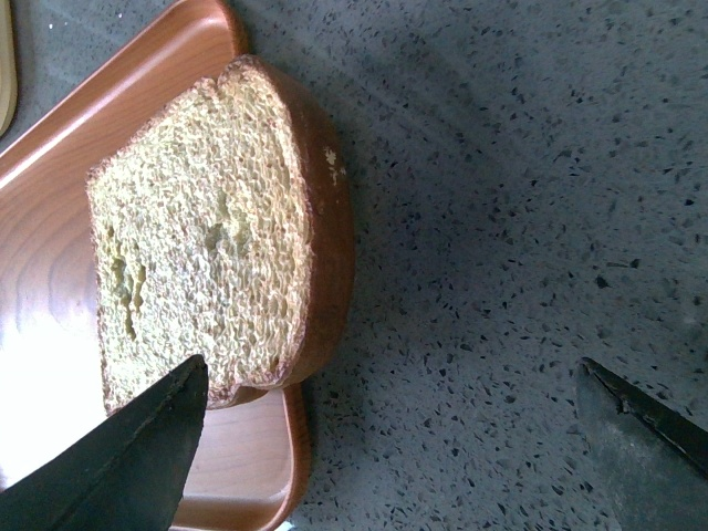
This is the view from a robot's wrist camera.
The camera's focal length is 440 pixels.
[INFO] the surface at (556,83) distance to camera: 4.8 in
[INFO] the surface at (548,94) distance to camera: 4.9 in
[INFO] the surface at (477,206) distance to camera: 5.2 in
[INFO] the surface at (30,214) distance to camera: 10.8 in
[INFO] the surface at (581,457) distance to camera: 4.6 in
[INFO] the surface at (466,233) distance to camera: 5.3 in
